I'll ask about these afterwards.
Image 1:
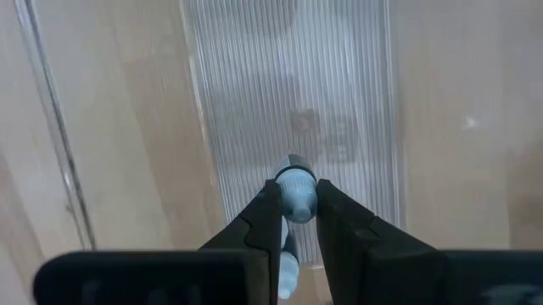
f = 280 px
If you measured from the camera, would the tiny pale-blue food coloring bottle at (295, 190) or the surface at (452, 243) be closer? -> the tiny pale-blue food coloring bottle at (295, 190)
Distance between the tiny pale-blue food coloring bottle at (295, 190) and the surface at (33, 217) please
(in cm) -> 20.0 cm
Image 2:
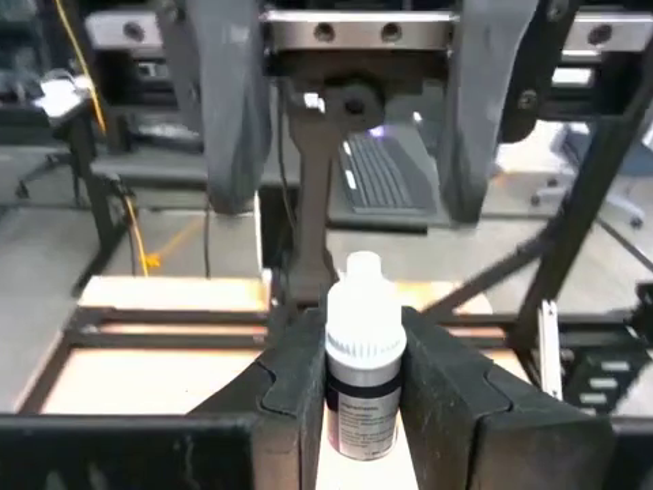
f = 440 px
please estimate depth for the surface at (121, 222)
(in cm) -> 245.8 cm
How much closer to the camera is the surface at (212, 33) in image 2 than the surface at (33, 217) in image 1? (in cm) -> 5.7 cm
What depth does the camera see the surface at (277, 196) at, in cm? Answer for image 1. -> 9.1 cm
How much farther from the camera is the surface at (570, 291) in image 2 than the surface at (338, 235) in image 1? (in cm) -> 212.7 cm
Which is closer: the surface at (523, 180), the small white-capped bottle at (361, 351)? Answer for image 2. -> the small white-capped bottle at (361, 351)
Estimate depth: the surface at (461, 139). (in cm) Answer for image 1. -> 17.3 cm
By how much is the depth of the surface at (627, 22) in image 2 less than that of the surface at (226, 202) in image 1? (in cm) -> 4.8 cm
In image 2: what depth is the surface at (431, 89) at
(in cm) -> 16.8 cm
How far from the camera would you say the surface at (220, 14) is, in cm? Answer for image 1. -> 16.5 cm
